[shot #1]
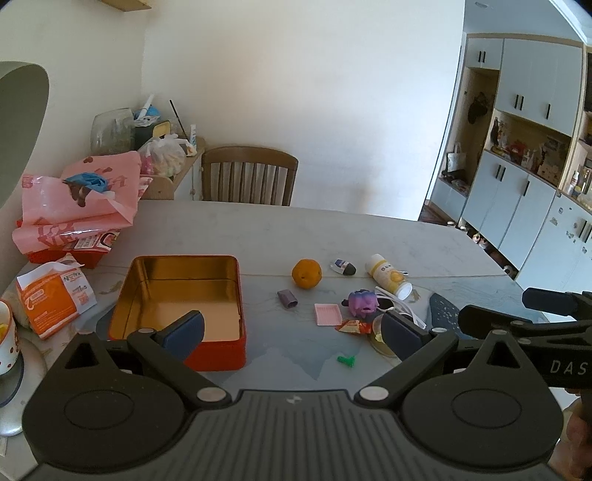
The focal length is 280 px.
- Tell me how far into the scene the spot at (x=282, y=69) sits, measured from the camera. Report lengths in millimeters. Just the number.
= 1082
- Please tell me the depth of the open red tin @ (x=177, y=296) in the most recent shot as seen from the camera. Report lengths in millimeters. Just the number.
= 441
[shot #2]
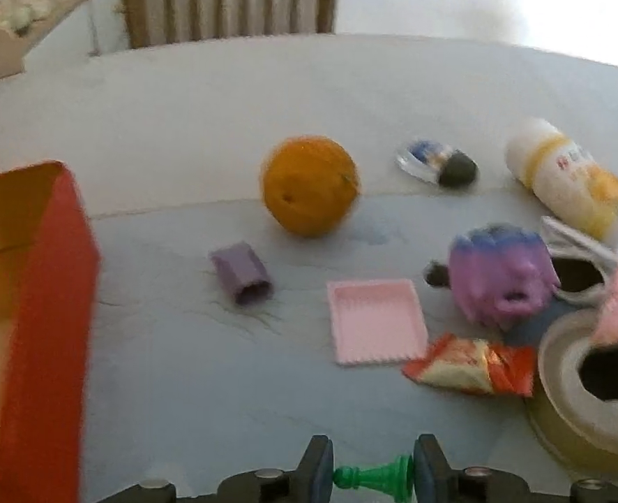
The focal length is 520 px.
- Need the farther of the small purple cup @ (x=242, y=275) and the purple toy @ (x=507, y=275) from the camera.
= small purple cup
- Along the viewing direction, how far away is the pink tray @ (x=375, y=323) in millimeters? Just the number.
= 246
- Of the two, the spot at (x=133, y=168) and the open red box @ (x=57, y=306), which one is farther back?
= spot at (x=133, y=168)
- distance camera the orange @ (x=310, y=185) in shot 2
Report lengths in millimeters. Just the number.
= 265
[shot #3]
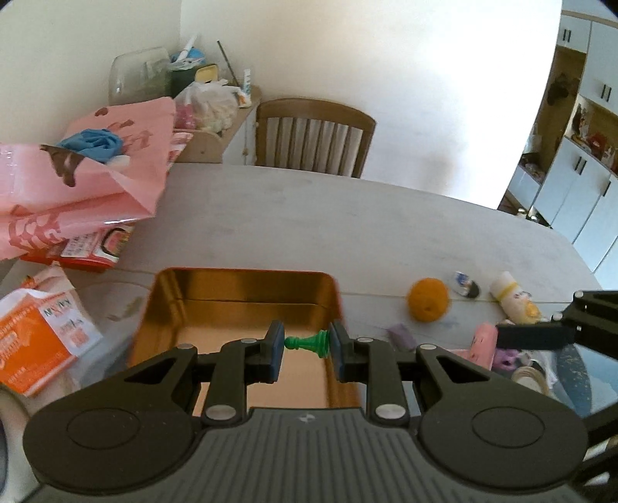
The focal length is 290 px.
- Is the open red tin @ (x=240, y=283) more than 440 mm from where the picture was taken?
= no
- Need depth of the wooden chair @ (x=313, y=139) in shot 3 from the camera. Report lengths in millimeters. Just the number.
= 1084
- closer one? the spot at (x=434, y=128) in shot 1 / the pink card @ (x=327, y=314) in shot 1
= pink card @ (x=327, y=314) in shot 1
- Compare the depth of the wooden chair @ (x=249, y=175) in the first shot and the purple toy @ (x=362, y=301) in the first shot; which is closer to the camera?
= purple toy
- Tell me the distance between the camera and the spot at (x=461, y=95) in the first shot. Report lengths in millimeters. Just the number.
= 2395
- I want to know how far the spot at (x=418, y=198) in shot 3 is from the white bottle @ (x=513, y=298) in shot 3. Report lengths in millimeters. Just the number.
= 300
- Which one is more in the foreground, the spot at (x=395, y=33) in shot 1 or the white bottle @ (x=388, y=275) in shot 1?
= white bottle @ (x=388, y=275) in shot 1
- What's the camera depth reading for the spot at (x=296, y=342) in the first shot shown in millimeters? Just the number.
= 401
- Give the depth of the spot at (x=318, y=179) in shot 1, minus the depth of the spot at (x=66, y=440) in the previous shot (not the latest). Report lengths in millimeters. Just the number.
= 1232
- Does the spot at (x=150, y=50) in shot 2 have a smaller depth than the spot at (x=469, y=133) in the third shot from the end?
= yes
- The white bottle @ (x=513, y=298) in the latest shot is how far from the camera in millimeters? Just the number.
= 336
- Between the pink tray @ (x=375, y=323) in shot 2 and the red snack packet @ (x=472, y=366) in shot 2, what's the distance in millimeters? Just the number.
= 56
